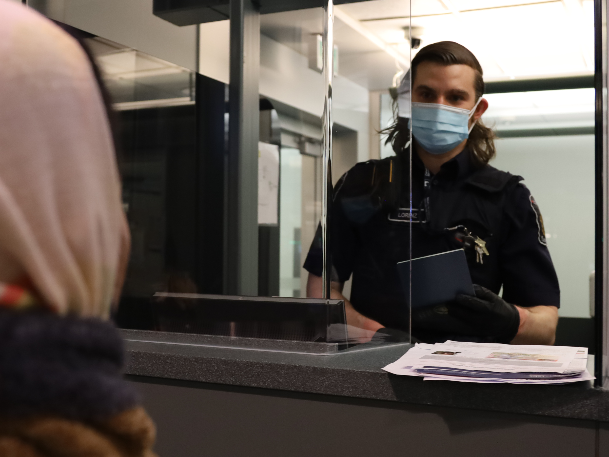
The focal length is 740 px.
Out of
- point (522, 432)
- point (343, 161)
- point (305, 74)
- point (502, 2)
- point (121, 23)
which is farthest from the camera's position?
point (502, 2)

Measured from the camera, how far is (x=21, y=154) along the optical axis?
0.38 metres

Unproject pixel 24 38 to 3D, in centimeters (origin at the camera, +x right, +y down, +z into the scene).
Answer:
(-15, -10, 39)

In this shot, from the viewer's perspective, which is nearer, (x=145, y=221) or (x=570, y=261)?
(x=145, y=221)

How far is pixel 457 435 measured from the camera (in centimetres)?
132

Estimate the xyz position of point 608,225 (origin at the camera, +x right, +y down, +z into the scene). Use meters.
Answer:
(0.55, 0.00, 1.36)

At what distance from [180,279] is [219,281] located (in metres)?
0.58

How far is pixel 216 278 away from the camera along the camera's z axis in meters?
3.01

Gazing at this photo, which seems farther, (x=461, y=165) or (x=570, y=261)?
(x=570, y=261)

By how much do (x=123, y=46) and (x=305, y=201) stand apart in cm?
123

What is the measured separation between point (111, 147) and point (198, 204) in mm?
2964

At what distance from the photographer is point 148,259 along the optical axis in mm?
2879

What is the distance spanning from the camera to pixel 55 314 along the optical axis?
1.35ft

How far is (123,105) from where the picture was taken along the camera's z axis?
2.69 m

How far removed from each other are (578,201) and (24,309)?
17.8 feet

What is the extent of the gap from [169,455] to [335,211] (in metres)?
0.67

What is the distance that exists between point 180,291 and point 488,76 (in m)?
4.31

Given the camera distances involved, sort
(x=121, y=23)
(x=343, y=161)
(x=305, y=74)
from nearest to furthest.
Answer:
1. (x=343, y=161)
2. (x=305, y=74)
3. (x=121, y=23)

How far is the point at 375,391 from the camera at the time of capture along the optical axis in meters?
1.37

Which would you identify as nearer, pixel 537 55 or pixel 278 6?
pixel 278 6

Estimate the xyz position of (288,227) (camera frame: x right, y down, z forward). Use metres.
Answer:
(-0.05, 0.00, 2.48)

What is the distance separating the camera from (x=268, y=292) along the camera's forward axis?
2492 mm

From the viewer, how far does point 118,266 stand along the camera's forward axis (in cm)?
51
